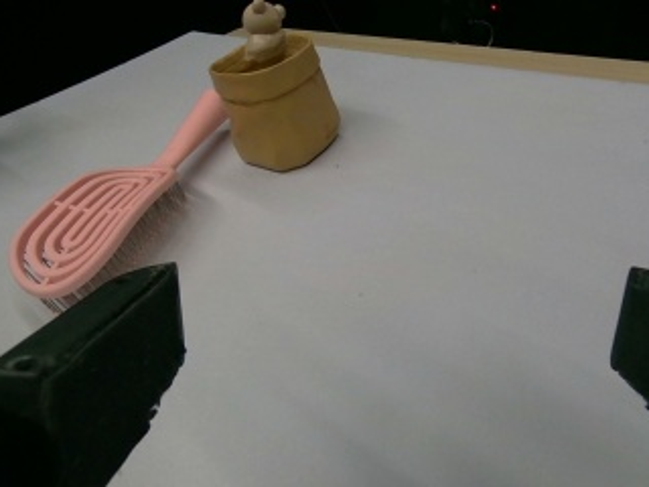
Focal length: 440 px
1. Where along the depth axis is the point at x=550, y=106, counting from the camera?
33.2 cm from the camera.
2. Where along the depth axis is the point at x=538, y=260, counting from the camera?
22.3 cm from the camera.
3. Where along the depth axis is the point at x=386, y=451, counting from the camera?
17.0 cm from the camera.
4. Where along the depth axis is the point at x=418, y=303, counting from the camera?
21.9 cm from the camera.
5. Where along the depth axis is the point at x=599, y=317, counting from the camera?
19.1 cm from the camera.
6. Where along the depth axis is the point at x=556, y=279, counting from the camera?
21.2 cm from the camera.
